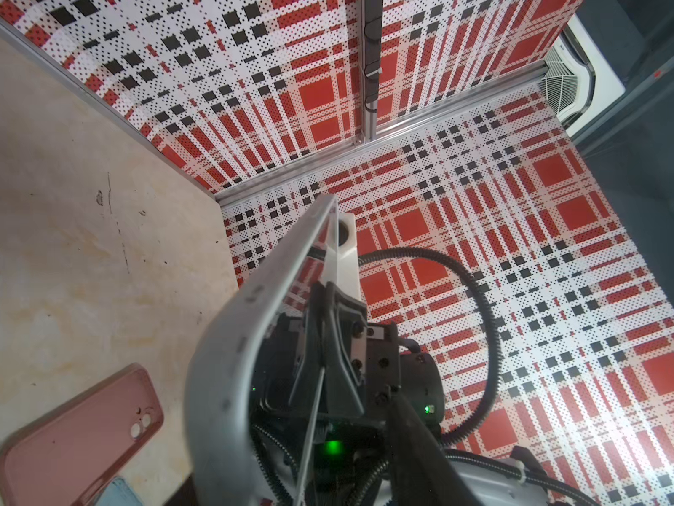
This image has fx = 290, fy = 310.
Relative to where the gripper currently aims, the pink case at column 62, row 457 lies 22.0cm left and 16.8cm down.
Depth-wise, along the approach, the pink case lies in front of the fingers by 8.4cm.
